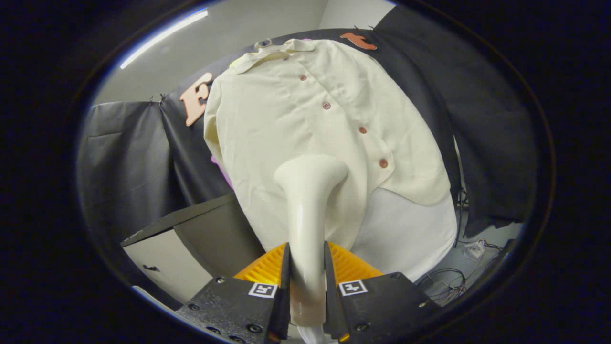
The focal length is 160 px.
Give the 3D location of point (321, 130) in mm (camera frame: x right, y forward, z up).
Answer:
(21, 252, 93)

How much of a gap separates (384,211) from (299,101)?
271 millimetres

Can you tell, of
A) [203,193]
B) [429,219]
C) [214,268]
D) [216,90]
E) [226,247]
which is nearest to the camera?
[214,268]

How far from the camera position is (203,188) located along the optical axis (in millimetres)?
665

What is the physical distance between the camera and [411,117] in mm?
244

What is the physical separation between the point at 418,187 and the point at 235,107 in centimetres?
39.5

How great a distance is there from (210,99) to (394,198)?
46.4 centimetres

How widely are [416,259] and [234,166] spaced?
412 millimetres

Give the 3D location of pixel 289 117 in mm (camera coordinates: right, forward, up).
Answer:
(-34, 257, 124)

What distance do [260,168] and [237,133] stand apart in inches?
3.80

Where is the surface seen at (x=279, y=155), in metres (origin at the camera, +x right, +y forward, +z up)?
(-0.048, 0.253, 0.044)

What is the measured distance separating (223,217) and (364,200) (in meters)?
0.225

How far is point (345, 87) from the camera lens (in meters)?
0.261

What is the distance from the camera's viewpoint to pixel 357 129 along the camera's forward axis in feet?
0.823

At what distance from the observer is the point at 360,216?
233mm

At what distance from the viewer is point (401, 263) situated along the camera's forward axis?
219 mm

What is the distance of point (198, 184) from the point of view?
661mm

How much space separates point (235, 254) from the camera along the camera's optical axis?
192 millimetres

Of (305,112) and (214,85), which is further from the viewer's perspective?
(214,85)

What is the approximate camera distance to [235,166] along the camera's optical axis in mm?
261

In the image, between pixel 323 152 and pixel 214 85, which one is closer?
pixel 323 152

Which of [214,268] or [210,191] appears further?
[210,191]

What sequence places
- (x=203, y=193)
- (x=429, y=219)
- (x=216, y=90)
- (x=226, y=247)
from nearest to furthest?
(x=226, y=247) → (x=429, y=219) → (x=216, y=90) → (x=203, y=193)
